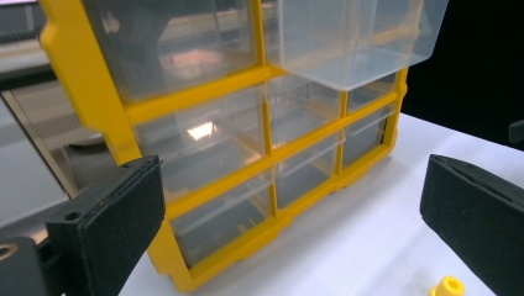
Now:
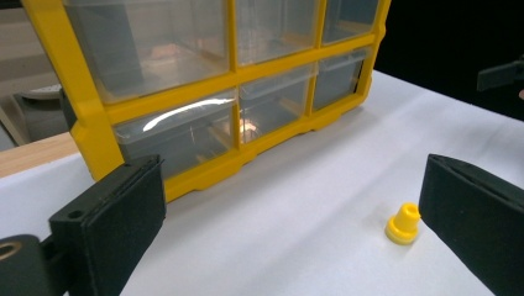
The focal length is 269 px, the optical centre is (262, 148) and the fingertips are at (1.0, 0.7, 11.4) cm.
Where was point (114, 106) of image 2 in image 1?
[171, 204]
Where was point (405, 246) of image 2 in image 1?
out of view
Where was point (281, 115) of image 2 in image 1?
[313, 176]
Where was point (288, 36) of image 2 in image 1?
[314, 105]
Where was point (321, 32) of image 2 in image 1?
[346, 103]
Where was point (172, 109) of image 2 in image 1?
[217, 195]
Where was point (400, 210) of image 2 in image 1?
[441, 284]
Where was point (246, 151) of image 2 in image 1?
[283, 218]
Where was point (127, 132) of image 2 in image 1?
[182, 222]
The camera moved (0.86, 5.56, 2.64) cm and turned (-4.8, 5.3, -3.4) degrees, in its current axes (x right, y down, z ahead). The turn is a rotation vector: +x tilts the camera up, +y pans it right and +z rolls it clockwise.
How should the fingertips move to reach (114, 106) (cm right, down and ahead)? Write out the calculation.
Same point in image 1: (171, 204)
Lens distortion: small
With the camera's turn undone = (171, 204) rotated by (4.8, -5.3, 3.4) degrees = (141, 176)
Parallax in y = 176 - 106 = 70 px
Pixels from centre = 176 - 148 = 28 px
Depth = (focal length · move down - pixels from centre · move ahead) / parallax = (269 · 5.56 - 28 · 2.64) / 70 = (1495.64 - 73.92) / 70 = 1421.72 / 70 = 20.3 cm
Right of the camera = (x - centre x) · depth / focal length = (114 - 262) · 20.3 / 269 = -11.2 cm
Down from the camera = (y - centre y) · depth / focal length = (106 - 148) · 20.3 / 269 = -3.2 cm
From the fingertips = (right, down, depth) - fingertips = (-11.2, -3.2, 20.3) - (1.0, 0.7, 11.4) = (-12.2, -3.9, 8.9) cm
Between the fingers? no
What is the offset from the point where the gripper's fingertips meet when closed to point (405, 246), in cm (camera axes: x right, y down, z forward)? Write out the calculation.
Same point in image 1: out of view, so can't triangulate
Depth by eye ≈ 25.0 cm
Right of the camera ≈ 13.5 cm
Down from the camera ≈ 9.2 cm
From the fingertips = (right, down, depth) - fingertips = (13.5, 9.2, 25.0) - (1.0, 0.7, 11.4) = (12.5, 8.5, 13.6) cm
Between the fingers? no
